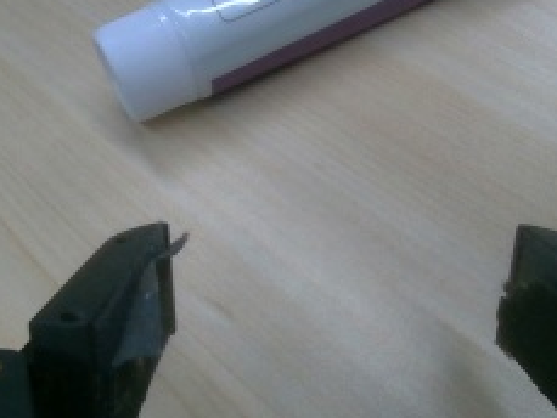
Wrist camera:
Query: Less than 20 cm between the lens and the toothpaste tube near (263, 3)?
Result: yes
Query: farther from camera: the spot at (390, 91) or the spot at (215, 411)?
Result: Seen from the camera, of the spot at (390, 91) and the spot at (215, 411) the further one is the spot at (390, 91).
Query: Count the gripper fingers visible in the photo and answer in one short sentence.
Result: There are two gripper fingers visible.
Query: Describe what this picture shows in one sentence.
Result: A white tube with a white cap and a dark purplish stripe lies on a light wooden surface, with two dark gripper fingers in the lower corners.
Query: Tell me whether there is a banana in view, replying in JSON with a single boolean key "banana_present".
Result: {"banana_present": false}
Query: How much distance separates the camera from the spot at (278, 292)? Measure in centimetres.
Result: From where the picture was taken, the spot at (278, 292) is about 13.2 cm away.
